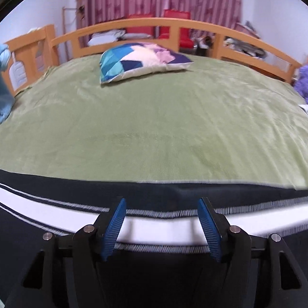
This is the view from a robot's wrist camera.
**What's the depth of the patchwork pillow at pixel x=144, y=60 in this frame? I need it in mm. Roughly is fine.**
~445 millimetres

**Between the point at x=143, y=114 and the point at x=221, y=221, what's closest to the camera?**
The point at x=221, y=221

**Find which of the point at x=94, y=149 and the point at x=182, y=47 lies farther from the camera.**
The point at x=182, y=47

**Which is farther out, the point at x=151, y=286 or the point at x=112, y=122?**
The point at x=112, y=122

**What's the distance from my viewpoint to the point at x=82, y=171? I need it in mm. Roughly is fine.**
~219 millimetres

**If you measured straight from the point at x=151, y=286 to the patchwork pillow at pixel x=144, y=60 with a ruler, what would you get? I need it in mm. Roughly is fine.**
~571 millimetres

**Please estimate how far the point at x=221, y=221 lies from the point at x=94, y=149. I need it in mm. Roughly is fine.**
~234 millimetres

